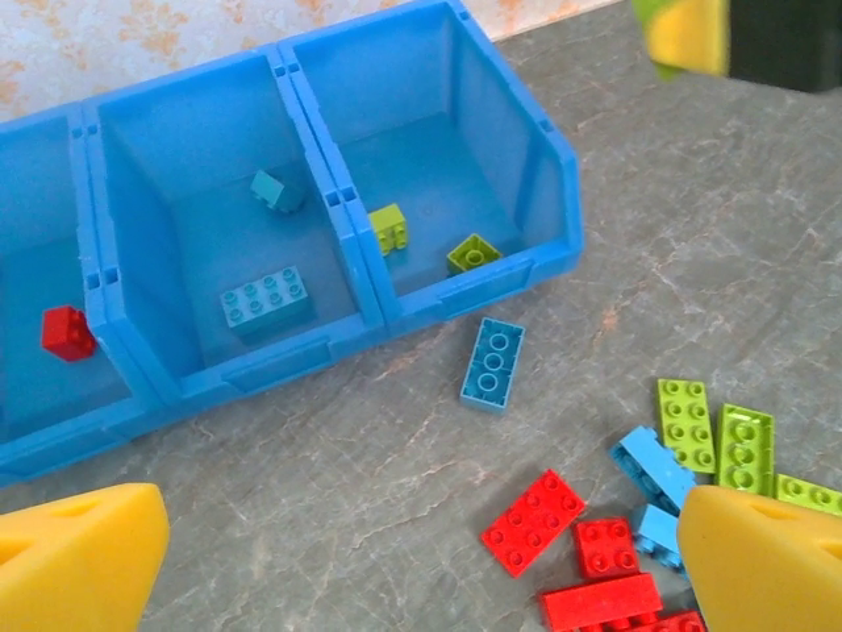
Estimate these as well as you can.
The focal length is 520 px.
1. Suppose a tracker confused the two and placed the light blue lego located at (267, 302) at the light blue brick located at (653, 526)'s location. In the image, is its error toward the right or left?
right
2. Scanning the image left to right, which of the light blue brick located at (653, 526) or the light blue lego located at (267, 302) would the arm reach last?
the light blue brick
